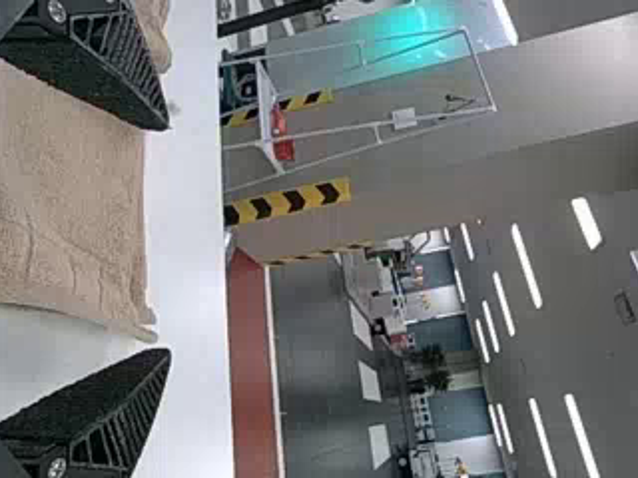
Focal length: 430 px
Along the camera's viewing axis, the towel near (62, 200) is 0.29 metres out.
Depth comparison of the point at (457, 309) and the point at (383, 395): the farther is the point at (457, 309).
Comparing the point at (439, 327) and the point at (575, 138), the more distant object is the point at (439, 327).
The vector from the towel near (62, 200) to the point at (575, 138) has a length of 2.32 metres.
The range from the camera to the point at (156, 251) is 0.40 metres.
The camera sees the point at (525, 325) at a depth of 7.03 metres.
